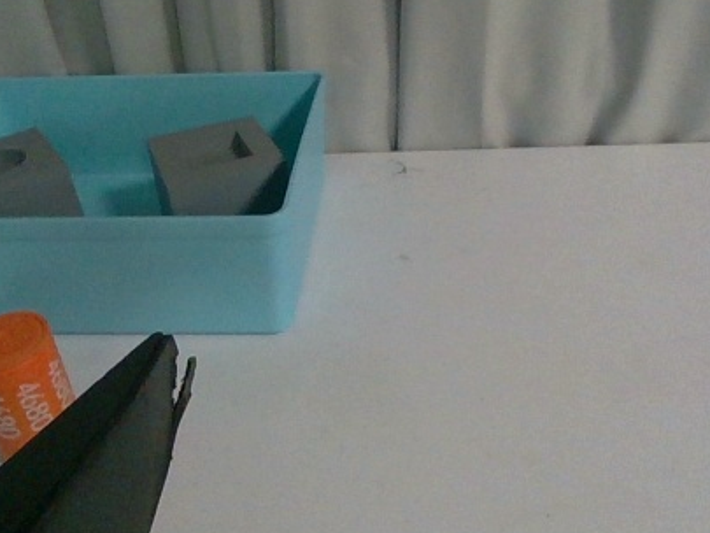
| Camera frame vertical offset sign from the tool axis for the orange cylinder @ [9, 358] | down |
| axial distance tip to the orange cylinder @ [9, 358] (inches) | 7.4 |
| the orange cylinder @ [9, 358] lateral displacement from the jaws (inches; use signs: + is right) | -7.8 |
